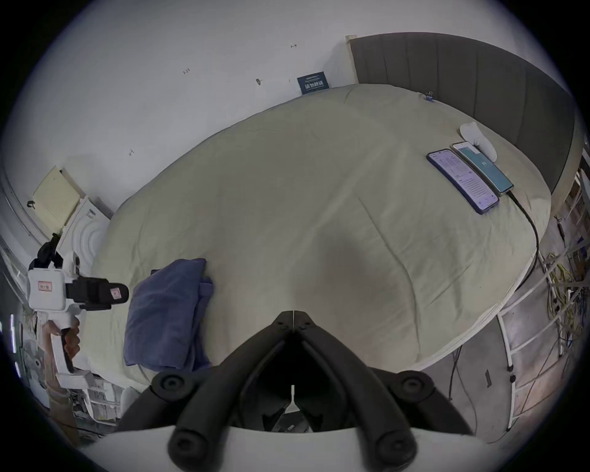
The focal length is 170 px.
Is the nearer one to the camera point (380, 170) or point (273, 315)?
point (273, 315)

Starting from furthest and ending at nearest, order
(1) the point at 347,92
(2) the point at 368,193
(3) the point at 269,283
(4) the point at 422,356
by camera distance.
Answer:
(1) the point at 347,92 → (2) the point at 368,193 → (3) the point at 269,283 → (4) the point at 422,356

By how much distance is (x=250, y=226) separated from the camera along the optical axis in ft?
0.96

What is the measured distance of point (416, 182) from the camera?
23.9 centimetres

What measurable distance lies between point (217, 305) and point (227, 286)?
0.03m

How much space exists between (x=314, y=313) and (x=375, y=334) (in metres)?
0.07

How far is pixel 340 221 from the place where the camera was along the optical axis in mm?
244

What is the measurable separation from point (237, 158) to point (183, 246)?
0.997ft

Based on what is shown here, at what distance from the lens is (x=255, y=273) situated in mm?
238

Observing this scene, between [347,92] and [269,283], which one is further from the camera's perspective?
[347,92]

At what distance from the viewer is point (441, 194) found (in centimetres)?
21.2

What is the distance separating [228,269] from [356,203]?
222mm

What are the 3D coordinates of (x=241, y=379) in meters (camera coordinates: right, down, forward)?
(-0.017, 0.046, 0.043)

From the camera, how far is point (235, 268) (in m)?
0.25

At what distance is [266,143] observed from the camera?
472mm

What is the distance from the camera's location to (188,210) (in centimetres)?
39.6

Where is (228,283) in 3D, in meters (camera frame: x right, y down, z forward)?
(-0.099, 0.070, 0.242)

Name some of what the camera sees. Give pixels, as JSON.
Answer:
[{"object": "headboard", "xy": [478, 79]}]
